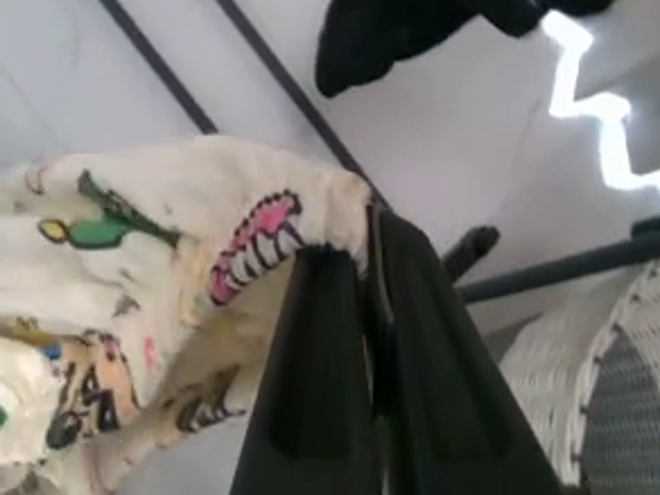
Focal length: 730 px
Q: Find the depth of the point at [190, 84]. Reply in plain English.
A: The z-distance from the camera to the point at [190, 84] is 0.983 meters.
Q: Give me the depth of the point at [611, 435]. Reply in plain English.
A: The point at [611, 435] has a depth from the camera of 0.884 meters.
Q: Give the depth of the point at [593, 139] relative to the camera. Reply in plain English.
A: The point at [593, 139] appears at a camera distance of 1.222 meters.
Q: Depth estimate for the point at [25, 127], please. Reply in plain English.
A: The depth at the point at [25, 127] is 0.878 meters.
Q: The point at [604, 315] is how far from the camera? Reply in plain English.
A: The point at [604, 315] is at a depth of 0.627 meters.
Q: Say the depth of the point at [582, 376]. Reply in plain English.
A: The point at [582, 376] is at a depth of 0.575 meters.
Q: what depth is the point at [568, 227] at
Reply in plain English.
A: In this image, the depth of the point at [568, 227] is roughly 1.189 meters.
